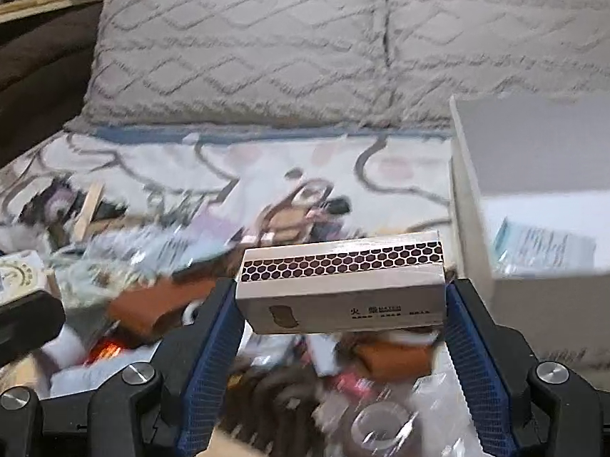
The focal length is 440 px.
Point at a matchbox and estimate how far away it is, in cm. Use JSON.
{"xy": [342, 281], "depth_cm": 10.7}
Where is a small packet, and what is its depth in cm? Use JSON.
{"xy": [545, 245], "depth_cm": 36.8}
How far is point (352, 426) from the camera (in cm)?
20.9
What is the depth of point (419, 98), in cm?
80.0
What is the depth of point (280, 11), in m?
0.838
